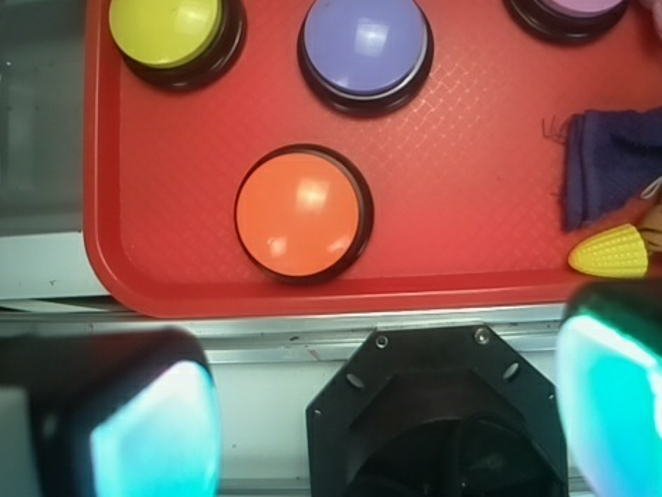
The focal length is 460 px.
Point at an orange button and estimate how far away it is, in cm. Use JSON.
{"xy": [304, 200], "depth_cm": 26.1}
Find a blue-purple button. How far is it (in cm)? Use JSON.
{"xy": [365, 51], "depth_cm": 26.6}
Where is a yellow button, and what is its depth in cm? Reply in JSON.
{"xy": [167, 2], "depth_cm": 26.7}
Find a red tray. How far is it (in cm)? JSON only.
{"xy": [462, 170], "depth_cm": 29.7}
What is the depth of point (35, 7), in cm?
30.3
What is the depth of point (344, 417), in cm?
26.5
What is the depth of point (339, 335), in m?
0.282
